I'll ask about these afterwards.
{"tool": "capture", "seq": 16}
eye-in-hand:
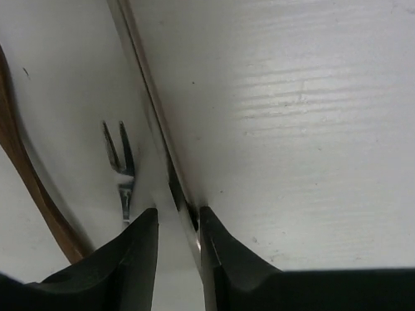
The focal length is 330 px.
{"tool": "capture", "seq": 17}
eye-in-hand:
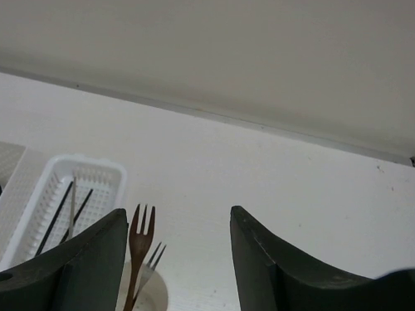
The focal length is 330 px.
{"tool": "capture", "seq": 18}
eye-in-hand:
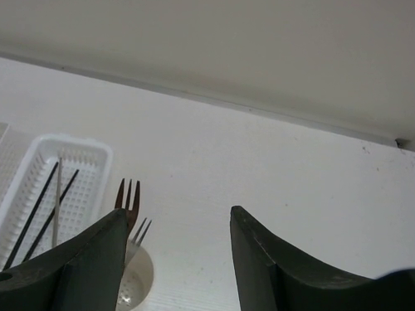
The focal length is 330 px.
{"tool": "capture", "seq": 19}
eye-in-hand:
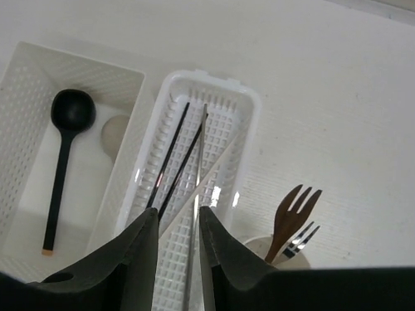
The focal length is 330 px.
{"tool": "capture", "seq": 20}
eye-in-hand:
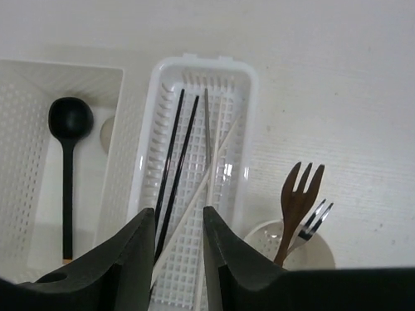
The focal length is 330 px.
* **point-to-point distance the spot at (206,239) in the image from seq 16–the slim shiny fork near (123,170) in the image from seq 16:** 0.05 metres
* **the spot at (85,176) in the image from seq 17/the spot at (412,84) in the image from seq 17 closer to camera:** the spot at (85,176) in the image from seq 17
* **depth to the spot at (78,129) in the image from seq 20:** 0.33 metres
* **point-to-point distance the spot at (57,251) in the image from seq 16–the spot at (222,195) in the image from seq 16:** 0.09 metres
